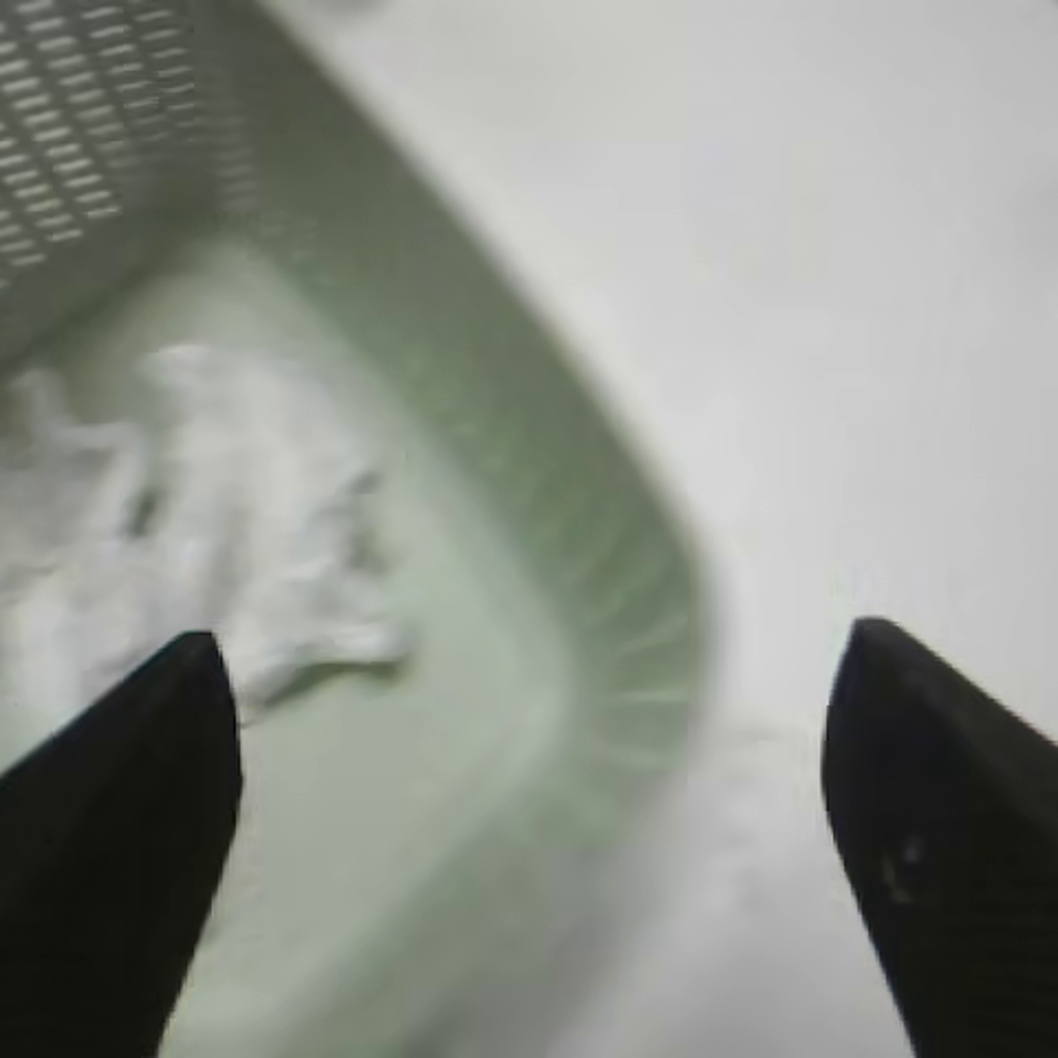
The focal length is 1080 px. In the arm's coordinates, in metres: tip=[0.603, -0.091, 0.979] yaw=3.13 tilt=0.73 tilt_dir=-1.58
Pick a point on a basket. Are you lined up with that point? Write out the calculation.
Basket: pixel (173, 186)
Spot straight below the gripper: (525, 787)
Offset right in the picture ≈ -0.113 m
Offset up in the picture ≈ 0.187 m
Picture right, in the arm's axes = (cos(yaw), sin(yaw)) = (cos(3.13), sin(3.13)) = (-1.000, 0.012)
Picture up, in the arm's axes = (-sin(yaw), cos(yaw)) = (-0.012, -1.000)
Move = offset right × picture right + offset up × picture up = -0.113 × (-1.000, 0.012) + 0.187 × (-0.012, -1.000) = (0.111, -0.188) m
Goal = tip + move = (0.603, -0.091) + (0.111, -0.188) = (0.714, -0.279) m
Length of the move = √(0.111² + (-0.188)²) = 0.218 m
Lined up (within 0.02 m)? 0.218 ≥ 0.02, so no
